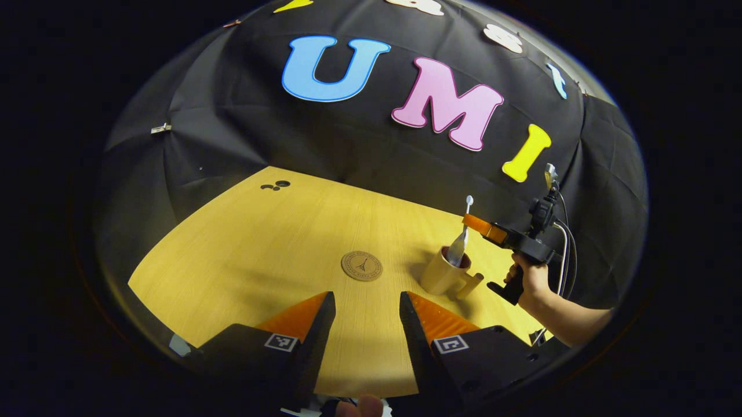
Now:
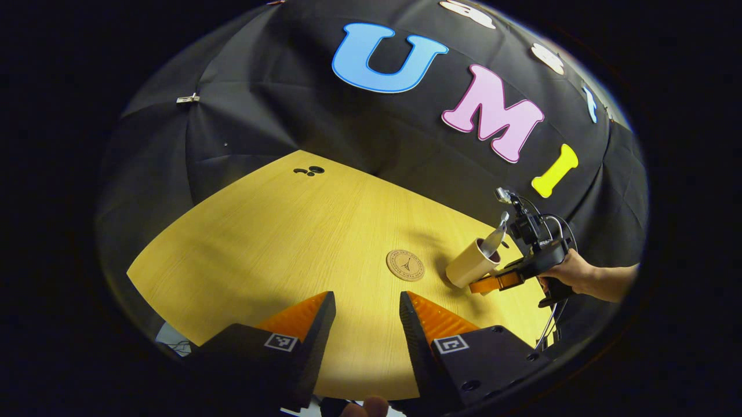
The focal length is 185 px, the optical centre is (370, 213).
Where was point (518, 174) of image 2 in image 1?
[485, 162]
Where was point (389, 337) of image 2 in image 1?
[342, 333]
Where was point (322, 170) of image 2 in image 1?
[288, 183]
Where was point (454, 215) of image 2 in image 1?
[425, 211]
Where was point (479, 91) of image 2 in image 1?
[426, 84]
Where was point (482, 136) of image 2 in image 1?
[438, 129]
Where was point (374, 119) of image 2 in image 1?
[328, 128]
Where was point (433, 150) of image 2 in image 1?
[390, 150]
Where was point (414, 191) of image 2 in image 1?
[380, 193]
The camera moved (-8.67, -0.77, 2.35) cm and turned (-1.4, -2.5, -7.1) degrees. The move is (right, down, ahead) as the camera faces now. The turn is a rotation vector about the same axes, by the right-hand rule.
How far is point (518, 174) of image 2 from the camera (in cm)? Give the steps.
Same point in image 1: (485, 162)
Lens distortion: too large to triangulate
Depth by eye ≈ 54.6 cm
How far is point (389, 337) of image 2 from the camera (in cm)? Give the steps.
Same point in image 1: (342, 333)
Lens distortion: too large to triangulate
Depth by eye ≈ 21.4 cm
